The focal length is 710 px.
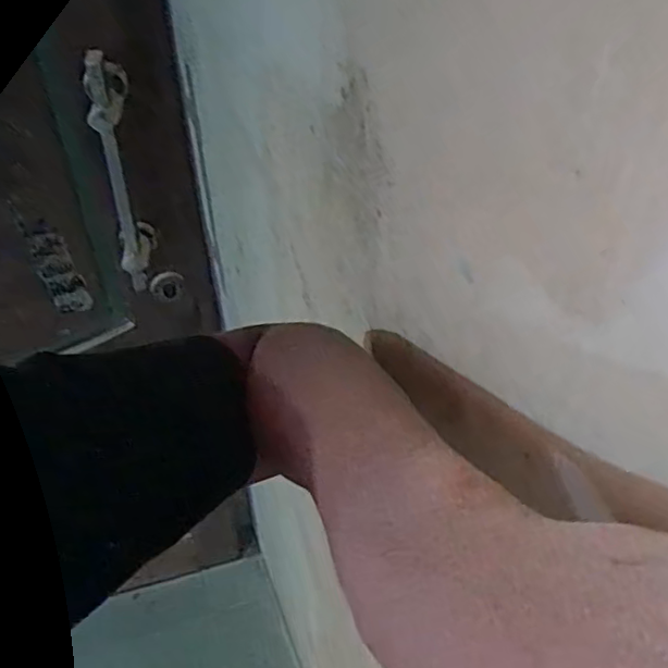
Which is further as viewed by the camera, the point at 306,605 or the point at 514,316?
the point at 306,605

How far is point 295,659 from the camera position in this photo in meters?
1.50

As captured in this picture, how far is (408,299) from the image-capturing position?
1.201ft

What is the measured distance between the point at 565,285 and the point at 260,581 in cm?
148.2

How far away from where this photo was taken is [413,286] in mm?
353

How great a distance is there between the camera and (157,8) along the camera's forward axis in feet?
2.33

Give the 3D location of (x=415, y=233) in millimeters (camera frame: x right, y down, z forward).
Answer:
(38, -48, 336)

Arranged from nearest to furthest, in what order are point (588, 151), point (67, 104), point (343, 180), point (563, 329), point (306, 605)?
point (588, 151), point (563, 329), point (343, 180), point (67, 104), point (306, 605)

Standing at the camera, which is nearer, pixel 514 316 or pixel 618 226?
pixel 618 226

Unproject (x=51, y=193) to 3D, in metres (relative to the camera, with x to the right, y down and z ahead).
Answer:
(-0.349, -0.174, 0.874)

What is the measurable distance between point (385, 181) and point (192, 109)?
51.8cm

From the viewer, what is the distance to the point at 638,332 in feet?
0.67

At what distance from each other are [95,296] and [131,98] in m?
0.30

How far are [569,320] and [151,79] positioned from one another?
685 mm

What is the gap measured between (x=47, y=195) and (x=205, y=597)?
1044mm

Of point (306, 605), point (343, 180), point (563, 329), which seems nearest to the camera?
point (563, 329)

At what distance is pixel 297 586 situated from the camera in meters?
1.56

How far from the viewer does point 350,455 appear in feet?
0.80

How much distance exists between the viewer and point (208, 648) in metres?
1.55

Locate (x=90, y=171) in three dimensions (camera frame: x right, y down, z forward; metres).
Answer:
(-0.288, -0.193, 0.837)

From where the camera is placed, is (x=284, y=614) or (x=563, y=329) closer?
(x=563, y=329)

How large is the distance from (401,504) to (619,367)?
0.261 feet

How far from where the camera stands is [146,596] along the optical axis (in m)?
1.60
